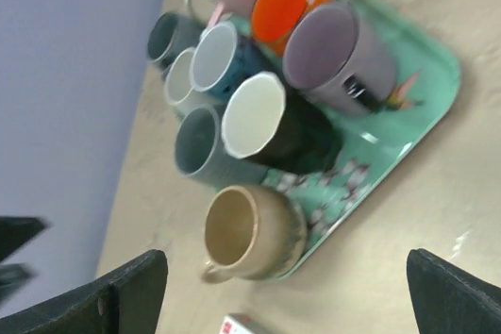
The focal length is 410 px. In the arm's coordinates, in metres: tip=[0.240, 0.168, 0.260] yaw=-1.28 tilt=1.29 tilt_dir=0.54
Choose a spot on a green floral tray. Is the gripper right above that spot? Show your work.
Green floral tray: pixel (384, 135)
Spot straight below the gripper: (492, 301)
Gap right in the image ≈ -0.078 m
Gap up in the image ≈ 0.172 m
Image right, in the arm's axes = (cos(yaw), sin(yaw)) = (cos(-1.28), sin(-1.28)) = (0.287, -0.958)
Image up, in the arm's axes = (-sin(yaw), cos(yaw)) = (0.958, 0.287)
Move = gap right × image right + gap up × image up = -0.078 × (0.287, -0.958) + 0.172 × (0.958, 0.287) = (0.142, 0.124) m
Goal = tip + move = (0.240, 0.168) + (0.142, 0.124) = (0.382, 0.292) m
Distance to move = √(0.142² + 0.124²) = 0.189 m
Lined up (within 0.02 m)? 0.189 ≥ 0.02, so no
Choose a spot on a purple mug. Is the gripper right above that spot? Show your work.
Purple mug: pixel (340, 64)
Spot straight below the gripper: (492, 301)
Gap right in the image ≈ -0.071 m
Gap up in the image ≈ 0.205 m
Image right, in the arm's axes = (cos(yaw), sin(yaw)) = (cos(-1.28), sin(-1.28)) = (0.287, -0.958)
Image up, in the arm's axes = (-sin(yaw), cos(yaw)) = (0.958, 0.287)
Move = gap right × image right + gap up × image up = -0.071 × (0.287, -0.958) + 0.205 × (0.958, 0.287) = (0.176, 0.127) m
Goal = tip + move = (0.240, 0.168) + (0.176, 0.127) = (0.416, 0.295) m
Distance to move = √(0.176² + 0.127²) = 0.217 m
Lined up (within 0.02 m)? 0.217 ≥ 0.02, so no
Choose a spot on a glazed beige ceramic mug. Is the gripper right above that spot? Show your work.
Glazed beige ceramic mug: pixel (257, 231)
Spot straight below the gripper: (492, 301)
Gap right in the image ≈ -0.173 m
Gap up in the image ≈ 0.070 m
Image right, in the arm's axes = (cos(yaw), sin(yaw)) = (cos(-1.28), sin(-1.28)) = (0.287, -0.958)
Image up, in the arm's axes = (-sin(yaw), cos(yaw)) = (0.958, 0.287)
Move = gap right × image right + gap up × image up = -0.173 × (0.287, -0.958) + 0.070 × (0.958, 0.287) = (0.017, 0.186) m
Goal = tip + move = (0.240, 0.168) + (0.017, 0.186) = (0.257, 0.354) m
Distance to move = √(0.017² + 0.186²) = 0.187 m
Lined up (within 0.02 m)? 0.187 ≥ 0.02, so no
